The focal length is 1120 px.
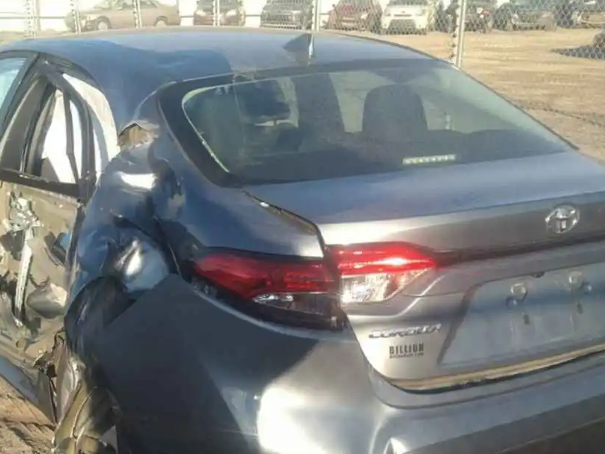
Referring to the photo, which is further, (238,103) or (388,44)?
(388,44)

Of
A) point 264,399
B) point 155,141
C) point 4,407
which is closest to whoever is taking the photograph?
point 264,399

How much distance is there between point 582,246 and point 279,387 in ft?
3.40

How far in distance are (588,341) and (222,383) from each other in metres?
1.14

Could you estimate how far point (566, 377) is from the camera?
3320mm

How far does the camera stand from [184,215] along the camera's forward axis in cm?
331

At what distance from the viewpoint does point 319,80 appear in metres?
4.10

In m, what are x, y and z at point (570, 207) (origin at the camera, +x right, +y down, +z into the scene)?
(0.77, -0.05, 3.31)

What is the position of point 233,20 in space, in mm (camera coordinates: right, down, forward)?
(-1840, -5405, 30039)

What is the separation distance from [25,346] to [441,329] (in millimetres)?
1955

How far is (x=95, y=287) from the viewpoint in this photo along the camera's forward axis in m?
3.57

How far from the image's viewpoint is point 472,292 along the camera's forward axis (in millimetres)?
3123

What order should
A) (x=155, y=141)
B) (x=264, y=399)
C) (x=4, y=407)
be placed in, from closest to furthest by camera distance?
(x=264, y=399)
(x=155, y=141)
(x=4, y=407)

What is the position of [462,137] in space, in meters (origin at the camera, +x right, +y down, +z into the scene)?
(0.54, -0.30, 3.90)

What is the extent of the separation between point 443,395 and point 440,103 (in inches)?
56.0

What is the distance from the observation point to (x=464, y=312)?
311cm

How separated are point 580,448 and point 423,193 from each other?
35.8 inches

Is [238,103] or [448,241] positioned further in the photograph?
[238,103]

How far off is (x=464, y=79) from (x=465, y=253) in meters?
1.56

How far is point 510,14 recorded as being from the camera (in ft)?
106

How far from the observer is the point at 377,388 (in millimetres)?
2995

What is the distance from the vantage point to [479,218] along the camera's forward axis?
3.13 metres

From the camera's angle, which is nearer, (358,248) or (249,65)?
(358,248)
